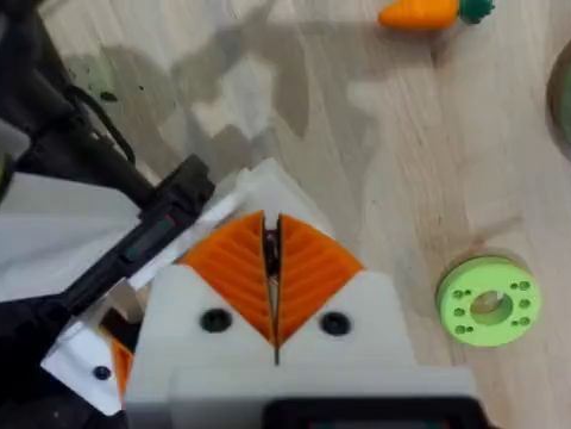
The estimated distance from the surface at 233,395 to the surface at 302,353 is 0.021 m.
The depth of the surface at 52,273 is 0.182 m.
In this image, the depth of the surface at 302,353 is roughly 0.109 m.
Along the camera's viewing axis, the surface at 219,203 is 0.193 m out.
